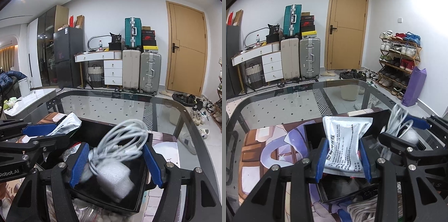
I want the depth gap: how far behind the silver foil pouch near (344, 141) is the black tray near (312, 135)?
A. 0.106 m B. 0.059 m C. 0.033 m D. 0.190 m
B.

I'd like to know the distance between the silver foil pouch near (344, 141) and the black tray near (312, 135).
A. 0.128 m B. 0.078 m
B.

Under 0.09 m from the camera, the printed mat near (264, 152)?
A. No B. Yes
A.

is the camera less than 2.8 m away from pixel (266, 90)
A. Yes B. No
A.

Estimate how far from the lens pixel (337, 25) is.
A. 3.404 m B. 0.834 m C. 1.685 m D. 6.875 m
C.

